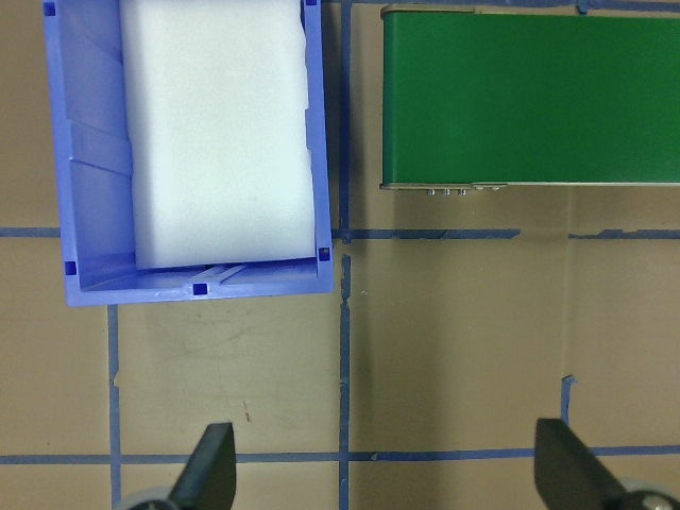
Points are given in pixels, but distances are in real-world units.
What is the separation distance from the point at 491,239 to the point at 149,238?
1.133ft

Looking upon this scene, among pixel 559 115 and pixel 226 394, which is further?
pixel 226 394

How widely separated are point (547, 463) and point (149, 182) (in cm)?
43.8

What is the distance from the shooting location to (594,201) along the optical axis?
1.694ft

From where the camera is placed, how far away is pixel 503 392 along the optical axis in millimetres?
528

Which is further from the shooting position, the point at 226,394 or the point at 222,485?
the point at 226,394

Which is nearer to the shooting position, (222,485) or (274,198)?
(222,485)

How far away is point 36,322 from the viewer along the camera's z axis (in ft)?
1.671

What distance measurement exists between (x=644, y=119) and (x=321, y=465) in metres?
0.465

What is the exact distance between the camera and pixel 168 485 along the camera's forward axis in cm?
52.5

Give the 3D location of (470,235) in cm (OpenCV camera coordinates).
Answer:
(13.2, -2.1, 51.5)

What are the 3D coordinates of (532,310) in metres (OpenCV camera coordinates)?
(0.200, 0.059, 0.523)

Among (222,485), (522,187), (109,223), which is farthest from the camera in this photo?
(522,187)

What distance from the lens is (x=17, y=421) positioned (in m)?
0.516

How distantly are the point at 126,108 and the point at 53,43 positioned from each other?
0.106 meters

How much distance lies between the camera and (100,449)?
521mm

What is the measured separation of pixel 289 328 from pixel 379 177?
184 millimetres

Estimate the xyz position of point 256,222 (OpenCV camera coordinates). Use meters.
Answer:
(-0.085, -0.032, 0.479)

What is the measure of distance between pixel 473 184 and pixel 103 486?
1.614 ft

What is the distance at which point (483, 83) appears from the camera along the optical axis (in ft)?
1.432

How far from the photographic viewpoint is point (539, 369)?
1.730ft

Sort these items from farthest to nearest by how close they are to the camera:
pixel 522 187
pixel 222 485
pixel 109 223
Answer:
pixel 522 187 → pixel 109 223 → pixel 222 485

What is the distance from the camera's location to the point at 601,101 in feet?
1.448
